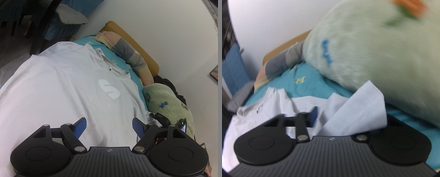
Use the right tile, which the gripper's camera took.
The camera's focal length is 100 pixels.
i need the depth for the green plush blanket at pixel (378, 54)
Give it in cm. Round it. It's about 10 cm away.
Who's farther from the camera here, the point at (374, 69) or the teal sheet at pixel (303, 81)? I think the teal sheet at pixel (303, 81).
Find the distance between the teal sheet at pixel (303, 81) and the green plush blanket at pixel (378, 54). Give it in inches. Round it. Somewhere around 12 in.
